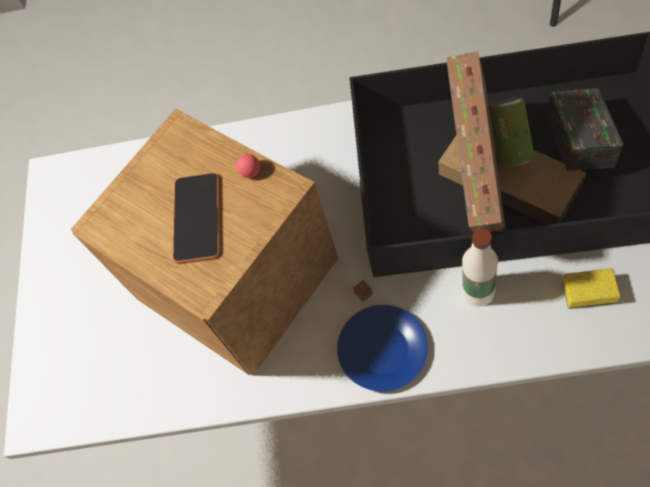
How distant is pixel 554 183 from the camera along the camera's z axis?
1465 mm

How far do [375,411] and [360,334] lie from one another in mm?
953

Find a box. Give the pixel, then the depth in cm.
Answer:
[583,130], 145.3 cm

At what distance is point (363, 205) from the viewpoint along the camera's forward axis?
1429 millimetres

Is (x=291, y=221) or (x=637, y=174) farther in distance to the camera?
(x=637, y=174)

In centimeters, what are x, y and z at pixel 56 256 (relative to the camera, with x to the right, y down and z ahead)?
(-57.0, 2.8, 162.5)

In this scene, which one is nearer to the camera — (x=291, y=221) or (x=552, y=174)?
(x=291, y=221)

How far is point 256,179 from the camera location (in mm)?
1281

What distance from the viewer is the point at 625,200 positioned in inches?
58.29

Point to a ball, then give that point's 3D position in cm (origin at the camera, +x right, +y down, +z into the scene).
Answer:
(248, 165), at (-12.6, -12.7, 125.3)

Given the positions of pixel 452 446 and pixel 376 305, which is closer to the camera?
pixel 376 305

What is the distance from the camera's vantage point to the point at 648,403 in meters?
2.213

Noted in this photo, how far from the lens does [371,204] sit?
1561mm

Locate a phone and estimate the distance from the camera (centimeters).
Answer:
(196,218), 125.5 centimeters

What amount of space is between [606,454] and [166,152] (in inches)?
61.26

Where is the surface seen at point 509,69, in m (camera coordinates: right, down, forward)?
(0.380, -0.358, 1.572)

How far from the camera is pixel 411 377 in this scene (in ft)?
4.520

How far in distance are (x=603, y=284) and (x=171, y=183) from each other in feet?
2.585

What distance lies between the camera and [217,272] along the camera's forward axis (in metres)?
1.214

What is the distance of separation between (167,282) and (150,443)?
1.328m
